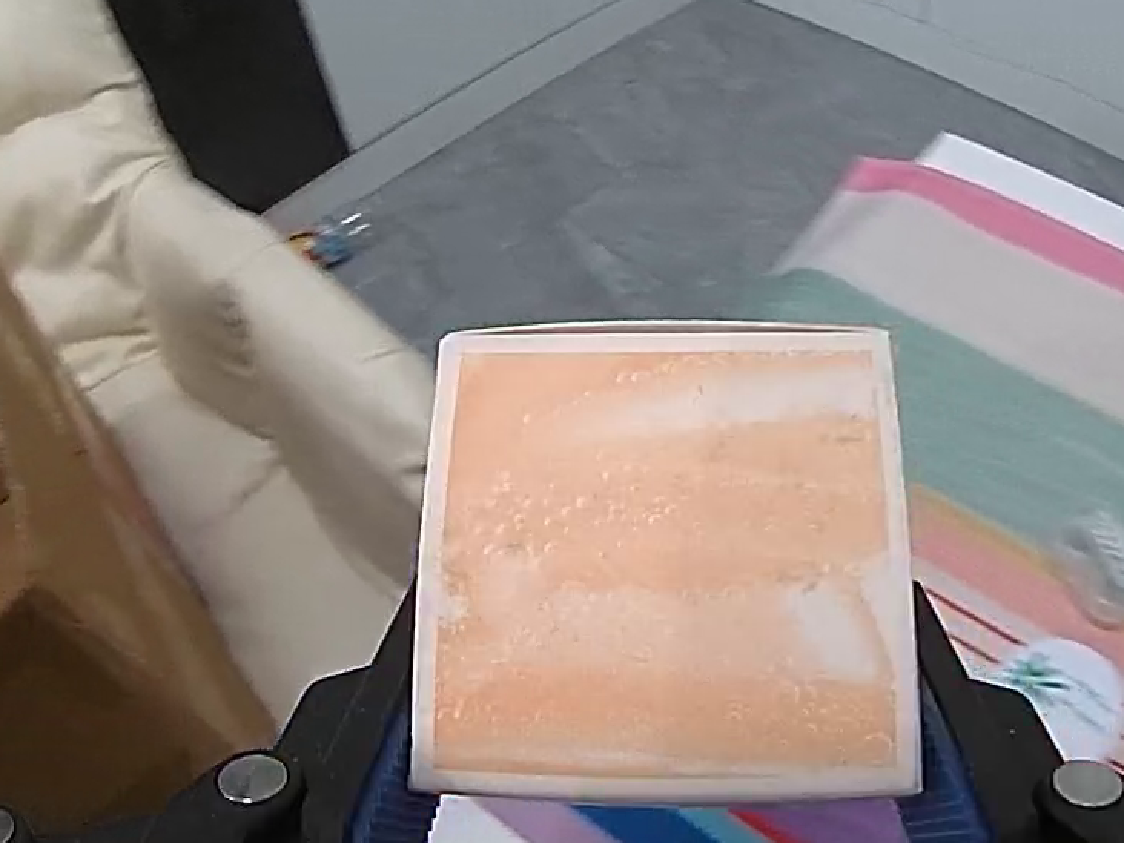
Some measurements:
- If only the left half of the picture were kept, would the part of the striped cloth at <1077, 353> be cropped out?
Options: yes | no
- yes
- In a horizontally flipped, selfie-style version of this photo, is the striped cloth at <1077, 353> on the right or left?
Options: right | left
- left
